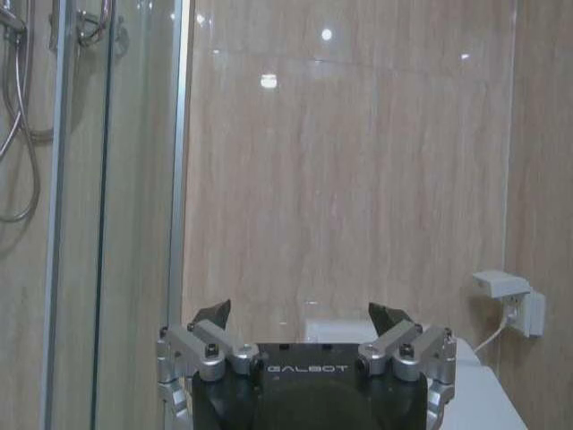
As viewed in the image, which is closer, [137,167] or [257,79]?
[137,167]

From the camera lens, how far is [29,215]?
88.1 centimetres

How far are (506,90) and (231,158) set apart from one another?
0.928 meters

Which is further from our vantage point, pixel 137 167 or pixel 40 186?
pixel 40 186

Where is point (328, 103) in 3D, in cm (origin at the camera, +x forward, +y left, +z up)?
(92.7, -12.8, 27.5)

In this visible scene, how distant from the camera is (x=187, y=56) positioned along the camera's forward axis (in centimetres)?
87.1

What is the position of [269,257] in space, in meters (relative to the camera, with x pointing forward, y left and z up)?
(0.885, 0.054, -0.087)

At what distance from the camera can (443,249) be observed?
3.109 ft

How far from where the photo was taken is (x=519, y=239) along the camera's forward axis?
0.921 metres

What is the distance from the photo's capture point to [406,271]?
935 millimetres

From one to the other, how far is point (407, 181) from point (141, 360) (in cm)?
86.7

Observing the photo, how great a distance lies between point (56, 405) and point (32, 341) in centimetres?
58.9

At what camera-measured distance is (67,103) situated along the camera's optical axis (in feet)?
1.507

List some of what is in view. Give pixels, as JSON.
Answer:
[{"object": "shower glass", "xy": [117, 216]}]

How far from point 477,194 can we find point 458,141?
0.145m

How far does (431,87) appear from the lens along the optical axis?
95.5 centimetres

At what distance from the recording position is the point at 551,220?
818mm

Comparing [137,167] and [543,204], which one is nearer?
[137,167]
